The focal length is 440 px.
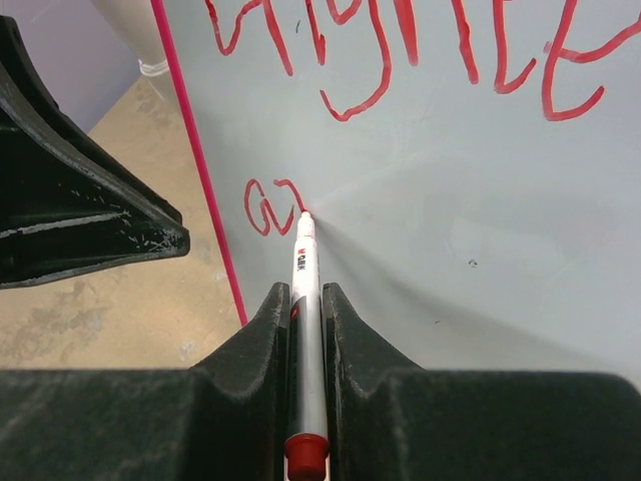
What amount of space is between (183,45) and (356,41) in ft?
0.27

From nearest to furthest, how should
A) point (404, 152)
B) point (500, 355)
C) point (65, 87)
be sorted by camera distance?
point (404, 152) < point (500, 355) < point (65, 87)

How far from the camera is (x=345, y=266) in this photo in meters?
0.21

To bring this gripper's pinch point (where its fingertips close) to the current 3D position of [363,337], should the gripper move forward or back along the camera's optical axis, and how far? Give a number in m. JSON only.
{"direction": "back", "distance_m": 0.048}

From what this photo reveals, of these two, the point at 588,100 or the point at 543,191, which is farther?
the point at 543,191

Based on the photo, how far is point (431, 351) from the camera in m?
0.22

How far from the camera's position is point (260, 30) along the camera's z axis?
0.17 metres

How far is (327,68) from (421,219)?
0.07 meters

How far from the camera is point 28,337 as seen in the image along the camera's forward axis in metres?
0.41

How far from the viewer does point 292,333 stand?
0.11 metres

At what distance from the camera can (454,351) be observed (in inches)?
8.28

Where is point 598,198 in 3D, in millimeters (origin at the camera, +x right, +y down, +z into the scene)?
(90, -13, 141)

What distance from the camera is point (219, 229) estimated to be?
0.25 m

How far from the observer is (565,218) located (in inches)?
5.91

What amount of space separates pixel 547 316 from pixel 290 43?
0.479ft

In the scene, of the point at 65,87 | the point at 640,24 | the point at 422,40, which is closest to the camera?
the point at 640,24

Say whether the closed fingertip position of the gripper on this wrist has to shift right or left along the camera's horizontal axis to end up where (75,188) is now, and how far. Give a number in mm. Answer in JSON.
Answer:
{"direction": "left", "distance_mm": 96}

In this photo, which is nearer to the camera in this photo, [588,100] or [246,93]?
[588,100]

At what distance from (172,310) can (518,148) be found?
31.8cm

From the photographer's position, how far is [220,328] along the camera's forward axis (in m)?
0.35

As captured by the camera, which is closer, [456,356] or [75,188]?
[75,188]

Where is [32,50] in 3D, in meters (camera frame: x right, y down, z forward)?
(-0.336, -0.221, 0.499)

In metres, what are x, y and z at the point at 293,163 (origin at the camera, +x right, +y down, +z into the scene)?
(-0.012, -0.034, 0.196)

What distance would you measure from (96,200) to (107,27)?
1.602 ft

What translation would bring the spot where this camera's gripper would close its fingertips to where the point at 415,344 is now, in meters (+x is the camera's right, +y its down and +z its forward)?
(0.052, 0.025, 0.073)

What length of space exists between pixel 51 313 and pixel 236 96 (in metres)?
0.35

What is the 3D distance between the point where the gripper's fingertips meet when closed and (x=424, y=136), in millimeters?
79
